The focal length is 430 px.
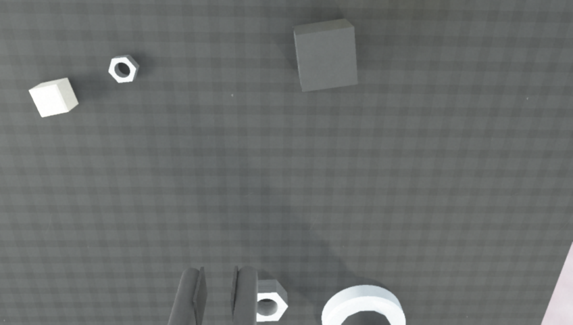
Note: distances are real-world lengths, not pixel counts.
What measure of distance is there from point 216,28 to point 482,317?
42.6 cm

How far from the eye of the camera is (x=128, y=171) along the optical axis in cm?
39.8

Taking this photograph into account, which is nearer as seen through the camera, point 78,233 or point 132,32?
point 132,32

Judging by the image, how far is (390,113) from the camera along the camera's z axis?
1.249ft

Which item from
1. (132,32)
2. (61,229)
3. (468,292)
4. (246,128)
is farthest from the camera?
(468,292)

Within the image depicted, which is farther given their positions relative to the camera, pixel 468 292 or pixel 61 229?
pixel 468 292

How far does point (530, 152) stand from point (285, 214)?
0.778 feet

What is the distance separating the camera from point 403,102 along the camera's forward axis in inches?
14.83

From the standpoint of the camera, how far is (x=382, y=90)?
1.218 feet

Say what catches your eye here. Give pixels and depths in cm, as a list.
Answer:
- nut [117, 72]: 35.2 cm
- cube [326, 54]: 31.4 cm

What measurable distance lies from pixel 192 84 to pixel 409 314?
0.35 meters

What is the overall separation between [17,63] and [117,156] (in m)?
0.11

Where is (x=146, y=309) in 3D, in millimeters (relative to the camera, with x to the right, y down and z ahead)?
(-153, 161, 473)

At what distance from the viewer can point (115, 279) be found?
0.45 m

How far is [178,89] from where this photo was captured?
1.198 feet

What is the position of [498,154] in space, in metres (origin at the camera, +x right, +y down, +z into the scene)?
(0.198, -0.008, 0.402)

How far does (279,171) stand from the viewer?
0.40 metres

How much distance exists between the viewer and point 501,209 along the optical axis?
42.9 cm
